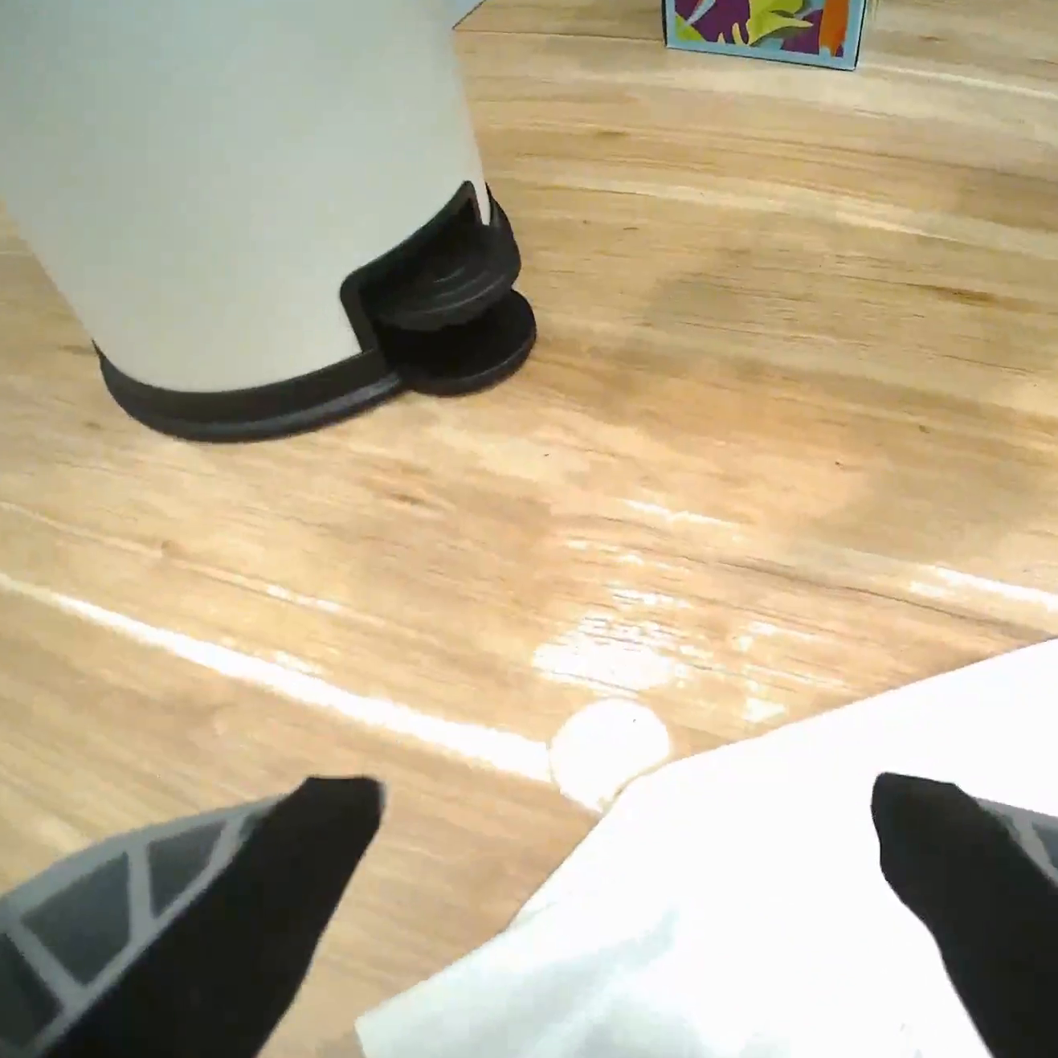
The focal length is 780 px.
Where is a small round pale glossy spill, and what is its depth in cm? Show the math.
Position in the image: (611, 743)
Edges: (557, 787), (653, 712)
Apparent size = sqrt((653 - 557)^2 + (787 - 712)^2) = 122 px
Real size ≈ 3.3 cm
Depth = focal length * real size / apparent size = 780 * 3.3 / 122 = 21.1 cm
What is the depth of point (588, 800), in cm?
20.4
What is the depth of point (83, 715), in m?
0.22
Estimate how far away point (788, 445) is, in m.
0.27
